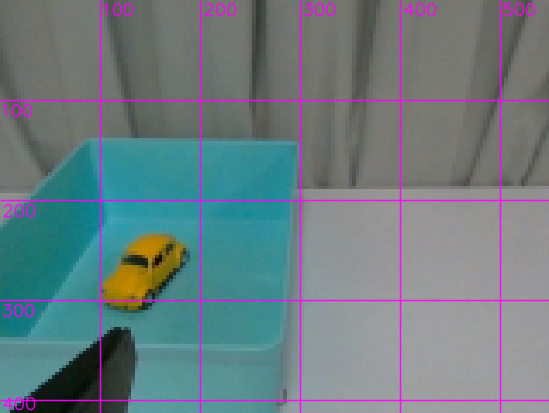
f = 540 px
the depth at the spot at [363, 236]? about 62.1 cm
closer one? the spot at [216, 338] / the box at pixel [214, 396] the box at pixel [214, 396]
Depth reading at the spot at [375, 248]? about 59.9 cm
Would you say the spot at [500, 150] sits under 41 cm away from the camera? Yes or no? no
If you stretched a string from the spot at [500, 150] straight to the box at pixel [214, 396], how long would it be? about 47.1 cm
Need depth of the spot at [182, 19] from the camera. about 55.6 cm
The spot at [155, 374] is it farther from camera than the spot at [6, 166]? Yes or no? no
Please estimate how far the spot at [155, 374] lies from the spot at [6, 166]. about 43.6 cm
